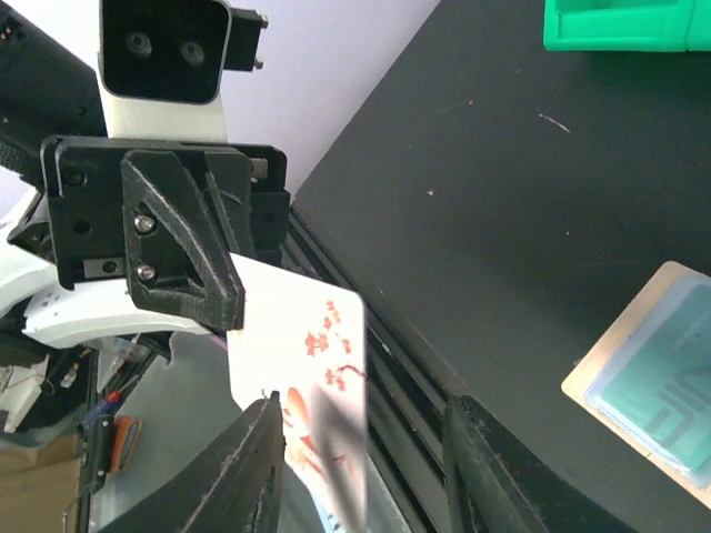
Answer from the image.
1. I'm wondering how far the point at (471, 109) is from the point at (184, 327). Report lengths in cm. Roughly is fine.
Roughly 37 cm.
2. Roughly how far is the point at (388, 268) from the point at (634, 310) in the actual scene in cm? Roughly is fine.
23 cm or so.
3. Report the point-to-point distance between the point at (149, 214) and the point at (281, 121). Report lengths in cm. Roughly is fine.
It's about 54 cm.
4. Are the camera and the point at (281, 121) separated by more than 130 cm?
nope
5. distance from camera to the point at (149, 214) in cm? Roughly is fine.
Somewhere near 16 cm.
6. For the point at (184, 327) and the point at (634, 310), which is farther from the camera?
The point at (184, 327) is more distant.
